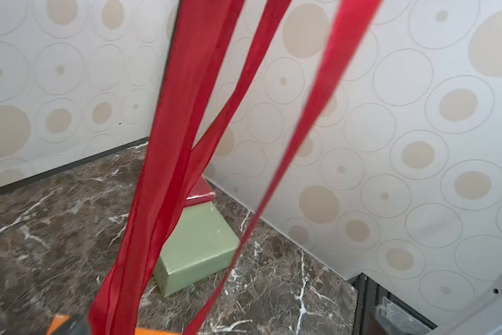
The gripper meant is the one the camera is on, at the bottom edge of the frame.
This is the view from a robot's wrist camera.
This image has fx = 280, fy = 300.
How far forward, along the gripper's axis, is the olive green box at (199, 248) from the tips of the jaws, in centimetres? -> 34.7
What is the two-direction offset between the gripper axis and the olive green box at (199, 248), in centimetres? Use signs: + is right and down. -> [-5.3, 27.2]
